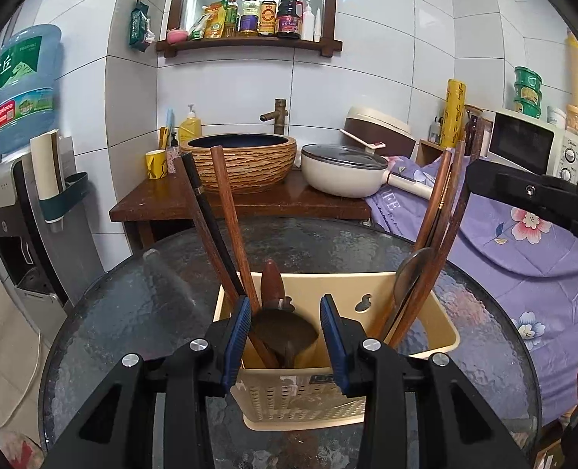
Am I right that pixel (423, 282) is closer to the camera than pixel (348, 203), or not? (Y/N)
Y.

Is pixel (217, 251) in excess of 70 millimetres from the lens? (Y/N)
Y.

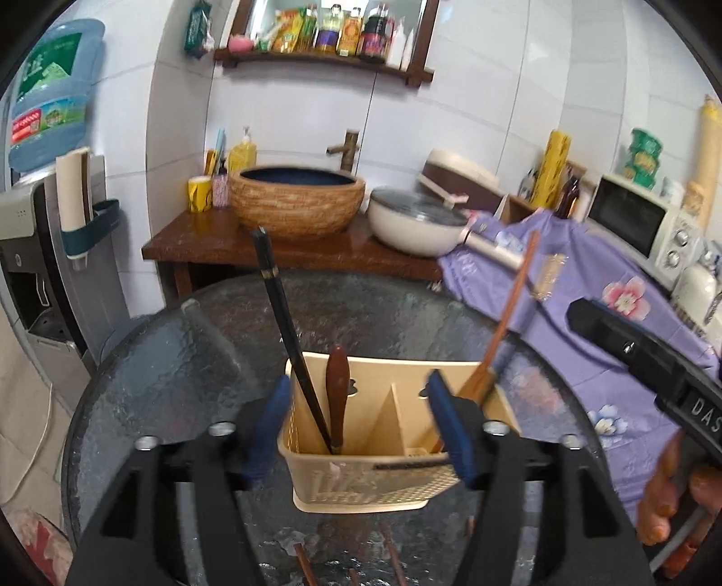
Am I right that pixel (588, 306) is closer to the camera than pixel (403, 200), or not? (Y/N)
Y.

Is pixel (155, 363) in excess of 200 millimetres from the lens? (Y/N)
Y.

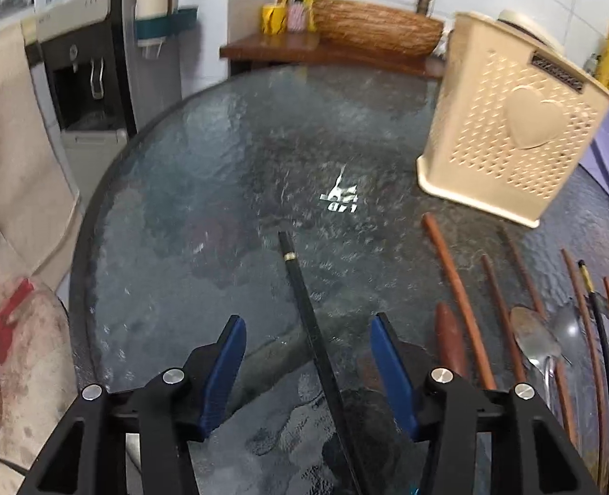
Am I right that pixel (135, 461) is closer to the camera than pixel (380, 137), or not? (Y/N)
Y.

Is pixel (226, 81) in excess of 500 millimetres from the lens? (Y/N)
N.

